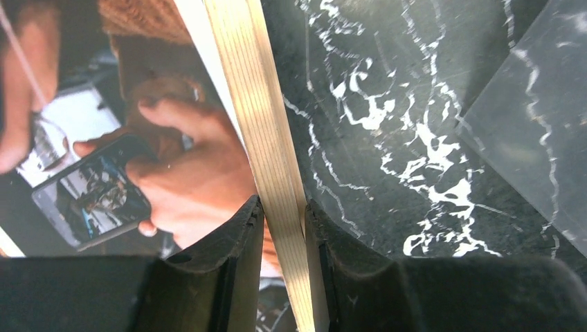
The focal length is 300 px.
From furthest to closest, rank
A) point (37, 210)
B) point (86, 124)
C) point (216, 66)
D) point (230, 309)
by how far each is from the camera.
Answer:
point (37, 210)
point (86, 124)
point (216, 66)
point (230, 309)

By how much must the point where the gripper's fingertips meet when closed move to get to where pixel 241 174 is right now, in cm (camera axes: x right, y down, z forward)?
(-3.2, -1.3, 7.5)

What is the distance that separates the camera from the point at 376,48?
18.2 cm

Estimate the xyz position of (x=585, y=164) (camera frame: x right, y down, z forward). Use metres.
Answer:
(0.194, -0.003, 0.192)

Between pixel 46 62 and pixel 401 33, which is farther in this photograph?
pixel 46 62

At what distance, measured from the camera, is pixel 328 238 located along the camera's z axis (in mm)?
92

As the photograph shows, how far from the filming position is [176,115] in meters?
0.21

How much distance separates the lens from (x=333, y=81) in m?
0.19

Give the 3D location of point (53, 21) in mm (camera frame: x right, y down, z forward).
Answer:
(-156, -98, 197)

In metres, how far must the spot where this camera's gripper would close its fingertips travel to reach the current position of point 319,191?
0.08

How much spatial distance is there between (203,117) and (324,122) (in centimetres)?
8.5

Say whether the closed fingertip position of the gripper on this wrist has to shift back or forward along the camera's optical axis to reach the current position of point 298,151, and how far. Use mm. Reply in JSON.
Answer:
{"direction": "forward", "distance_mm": 66}

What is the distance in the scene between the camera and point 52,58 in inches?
8.18

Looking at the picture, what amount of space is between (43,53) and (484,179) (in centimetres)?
32.0

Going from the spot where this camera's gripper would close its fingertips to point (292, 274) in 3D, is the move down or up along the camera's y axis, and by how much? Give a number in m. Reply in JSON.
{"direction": "down", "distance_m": 0.040}

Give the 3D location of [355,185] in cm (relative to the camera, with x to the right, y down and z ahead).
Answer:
(4.9, 1.2, 22.0)

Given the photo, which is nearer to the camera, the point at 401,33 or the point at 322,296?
the point at 322,296

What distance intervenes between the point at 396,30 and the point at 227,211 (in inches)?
6.87

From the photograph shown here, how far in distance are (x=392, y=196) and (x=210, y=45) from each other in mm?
163

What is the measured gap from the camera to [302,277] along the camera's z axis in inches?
6.42

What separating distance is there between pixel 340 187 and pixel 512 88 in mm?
123

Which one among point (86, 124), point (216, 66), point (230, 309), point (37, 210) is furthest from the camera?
point (37, 210)

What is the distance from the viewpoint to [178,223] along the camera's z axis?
0.25 metres

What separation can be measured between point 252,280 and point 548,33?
0.678ft

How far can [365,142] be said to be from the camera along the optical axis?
20.6 cm

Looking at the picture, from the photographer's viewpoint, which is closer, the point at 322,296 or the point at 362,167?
the point at 322,296

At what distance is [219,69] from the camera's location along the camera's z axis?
0.20 meters
